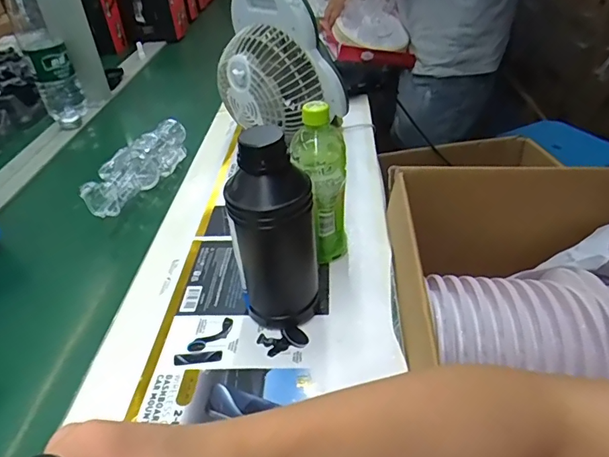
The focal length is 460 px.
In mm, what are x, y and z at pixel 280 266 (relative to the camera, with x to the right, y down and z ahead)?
(-25, 40, 486)

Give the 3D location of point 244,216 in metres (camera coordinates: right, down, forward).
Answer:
(-0.057, -0.012, 0.440)

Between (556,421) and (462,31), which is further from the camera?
(462,31)

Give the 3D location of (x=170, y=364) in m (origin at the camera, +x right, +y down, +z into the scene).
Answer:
(-0.143, 0.146, 0.496)

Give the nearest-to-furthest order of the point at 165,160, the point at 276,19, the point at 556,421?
the point at 556,421
the point at 276,19
the point at 165,160

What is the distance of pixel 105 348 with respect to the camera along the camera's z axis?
1.835ft

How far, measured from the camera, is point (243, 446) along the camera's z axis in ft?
0.78

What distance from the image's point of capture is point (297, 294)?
52.0cm

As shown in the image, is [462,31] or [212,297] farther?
[462,31]

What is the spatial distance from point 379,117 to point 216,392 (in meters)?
1.20

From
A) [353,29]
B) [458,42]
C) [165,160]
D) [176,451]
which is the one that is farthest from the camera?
[353,29]

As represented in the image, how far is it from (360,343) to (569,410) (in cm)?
22.8

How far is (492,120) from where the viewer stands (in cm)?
133.7

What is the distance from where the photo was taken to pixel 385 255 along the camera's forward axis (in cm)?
61.3

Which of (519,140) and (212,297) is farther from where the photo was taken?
(519,140)

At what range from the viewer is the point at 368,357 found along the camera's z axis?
0.49 metres

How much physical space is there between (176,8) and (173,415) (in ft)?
4.80

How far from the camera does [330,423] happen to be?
26.9cm

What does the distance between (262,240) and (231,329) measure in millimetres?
137

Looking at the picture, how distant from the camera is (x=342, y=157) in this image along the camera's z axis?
54.9 cm

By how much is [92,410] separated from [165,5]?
134.6 centimetres

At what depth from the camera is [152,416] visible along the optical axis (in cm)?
44.8

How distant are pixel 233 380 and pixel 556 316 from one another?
1.190 feet
